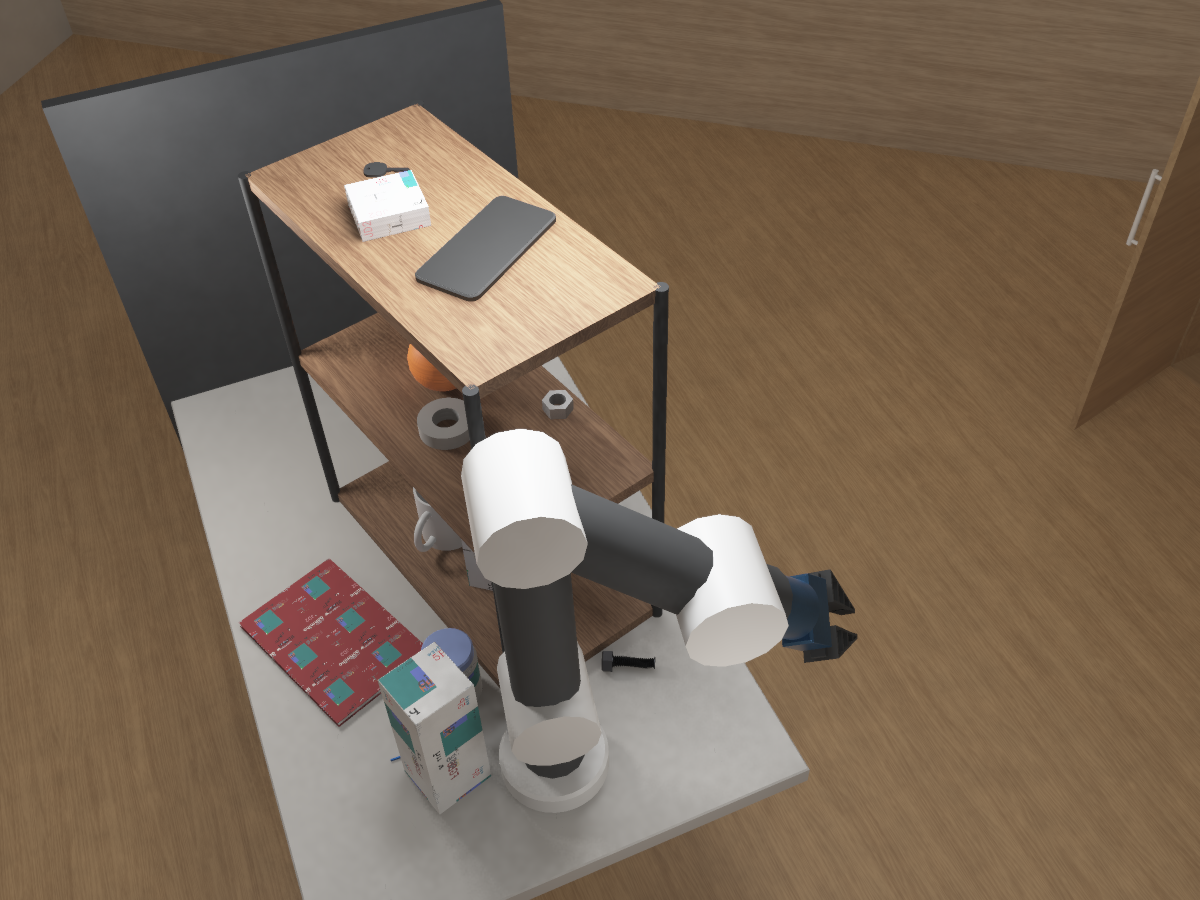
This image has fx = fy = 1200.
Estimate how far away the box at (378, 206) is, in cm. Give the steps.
Real span ≈ 7.5 cm
Edge pixels: (352, 213), (423, 196)
Span in the image = √((423 − 352)² + (213 − 196)²) = 73 px
Depth = focal length × real span ÷ span in the image = 1200 × 7.5 ÷ 73 = 123.3 cm
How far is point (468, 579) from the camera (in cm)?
158.2
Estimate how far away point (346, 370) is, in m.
1.496
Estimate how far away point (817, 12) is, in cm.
325.1
